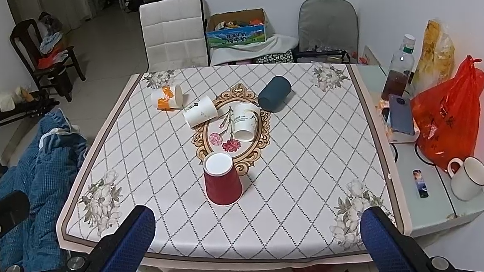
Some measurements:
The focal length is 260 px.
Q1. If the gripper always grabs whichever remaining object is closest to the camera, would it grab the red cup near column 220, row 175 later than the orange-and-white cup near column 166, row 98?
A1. No.

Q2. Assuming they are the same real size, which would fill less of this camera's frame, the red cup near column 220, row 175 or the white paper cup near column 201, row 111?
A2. The white paper cup.

